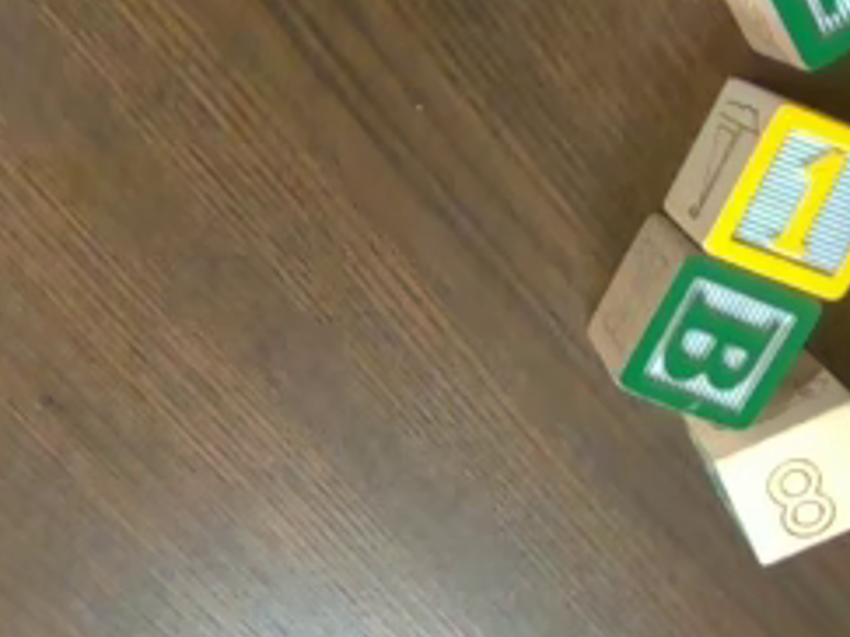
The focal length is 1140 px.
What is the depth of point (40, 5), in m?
0.23
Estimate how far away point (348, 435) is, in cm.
26.8
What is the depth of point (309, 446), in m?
0.27
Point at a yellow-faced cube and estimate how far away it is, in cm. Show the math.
Position in the image: (788, 190)
Edge pixels: (749, 272), (827, 116)
Apparent span = √((827 − 749)² + (272 − 116)²) = 174 px
Physical span ≈ 3.0 cm
Depth = focal length × physical span ÷ apparent span = 1140 × 3.0 ÷ 174 = 19.7 cm
